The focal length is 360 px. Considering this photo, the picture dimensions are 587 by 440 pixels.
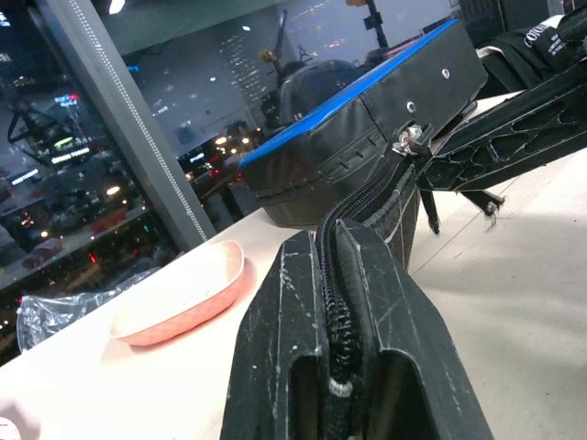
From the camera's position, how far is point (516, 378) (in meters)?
0.160

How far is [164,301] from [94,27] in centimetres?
60.6

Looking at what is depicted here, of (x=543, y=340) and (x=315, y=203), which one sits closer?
(x=543, y=340)

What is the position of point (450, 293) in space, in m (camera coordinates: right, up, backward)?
(0.099, -0.046, -0.230)

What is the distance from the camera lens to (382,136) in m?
0.390

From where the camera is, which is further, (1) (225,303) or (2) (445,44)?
(2) (445,44)

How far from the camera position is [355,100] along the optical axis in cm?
37.8

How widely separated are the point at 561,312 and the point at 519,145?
0.097m

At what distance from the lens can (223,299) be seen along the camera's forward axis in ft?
1.069

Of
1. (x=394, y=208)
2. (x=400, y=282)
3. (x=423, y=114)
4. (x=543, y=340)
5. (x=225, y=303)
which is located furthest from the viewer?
(x=423, y=114)

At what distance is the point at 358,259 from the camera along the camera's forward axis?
7.1cm

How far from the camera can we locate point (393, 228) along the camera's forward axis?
120mm

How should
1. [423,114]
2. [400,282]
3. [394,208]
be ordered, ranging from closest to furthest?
[400,282] → [394,208] → [423,114]

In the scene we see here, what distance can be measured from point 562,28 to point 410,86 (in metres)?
0.293

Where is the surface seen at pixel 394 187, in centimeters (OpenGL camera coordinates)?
(3.5, 1.2, -12.9)

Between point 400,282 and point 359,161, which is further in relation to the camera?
point 359,161

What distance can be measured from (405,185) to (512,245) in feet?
0.531

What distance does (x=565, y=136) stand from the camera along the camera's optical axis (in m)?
0.134

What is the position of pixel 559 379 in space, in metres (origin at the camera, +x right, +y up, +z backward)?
(0.112, -0.067, -0.152)

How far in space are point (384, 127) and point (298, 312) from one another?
364 mm

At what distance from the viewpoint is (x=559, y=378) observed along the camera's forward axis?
15.3cm

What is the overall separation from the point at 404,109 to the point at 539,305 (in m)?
0.282

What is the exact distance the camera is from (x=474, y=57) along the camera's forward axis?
51.3 centimetres
